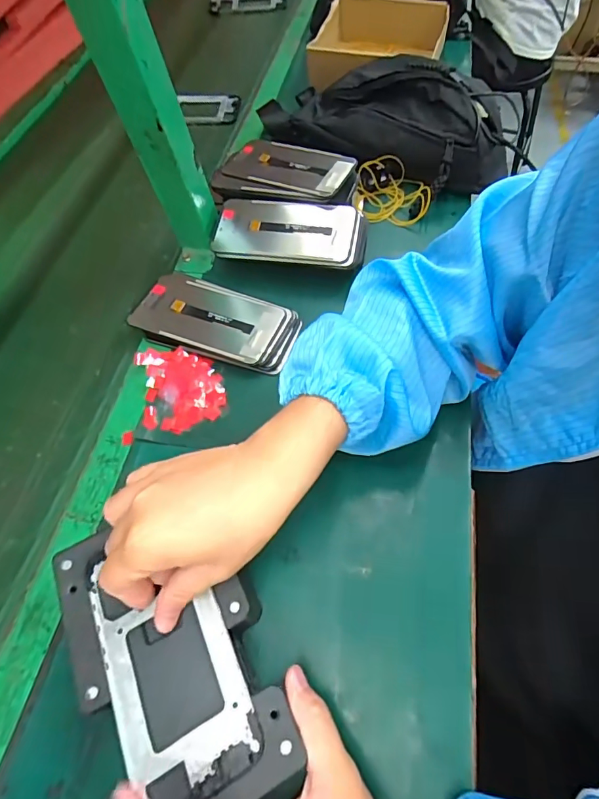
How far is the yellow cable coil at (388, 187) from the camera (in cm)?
57.0
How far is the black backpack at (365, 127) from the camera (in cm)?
58.3
